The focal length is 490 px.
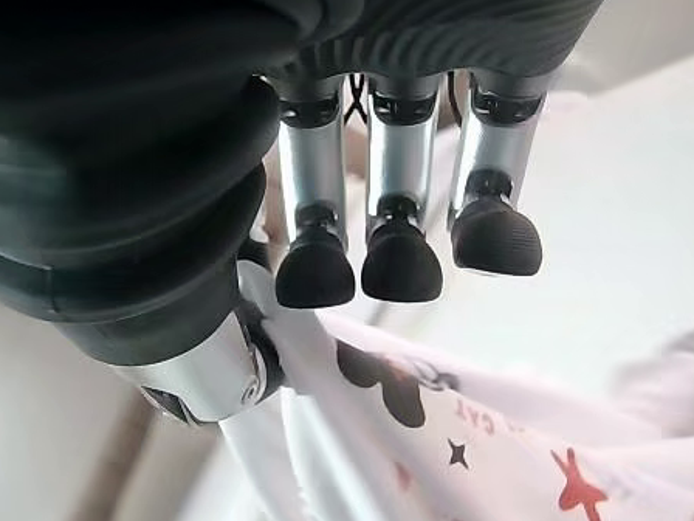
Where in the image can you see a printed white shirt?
(518, 490)

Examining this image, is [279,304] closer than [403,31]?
No

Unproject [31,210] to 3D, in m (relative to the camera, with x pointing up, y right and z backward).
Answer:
(0.006, -0.037, -0.058)

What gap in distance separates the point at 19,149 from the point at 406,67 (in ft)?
0.222

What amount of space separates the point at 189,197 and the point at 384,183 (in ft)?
0.292

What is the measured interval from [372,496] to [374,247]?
0.070m

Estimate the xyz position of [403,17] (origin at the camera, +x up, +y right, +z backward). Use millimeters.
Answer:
(38, 9, -82)

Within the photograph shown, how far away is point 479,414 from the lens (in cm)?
14.6

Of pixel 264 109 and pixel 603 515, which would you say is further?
pixel 603 515

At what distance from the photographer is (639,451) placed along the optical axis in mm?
193

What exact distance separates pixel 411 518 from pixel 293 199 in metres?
0.095

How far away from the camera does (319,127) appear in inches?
5.19

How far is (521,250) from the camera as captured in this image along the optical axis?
0.433 feet

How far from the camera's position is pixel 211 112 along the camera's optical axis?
0.065m

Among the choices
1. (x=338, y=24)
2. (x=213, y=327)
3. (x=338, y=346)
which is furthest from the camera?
(x=338, y=346)

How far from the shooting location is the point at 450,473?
130 millimetres

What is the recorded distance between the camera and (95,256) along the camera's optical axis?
0.072m

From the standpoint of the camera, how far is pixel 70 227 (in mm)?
60
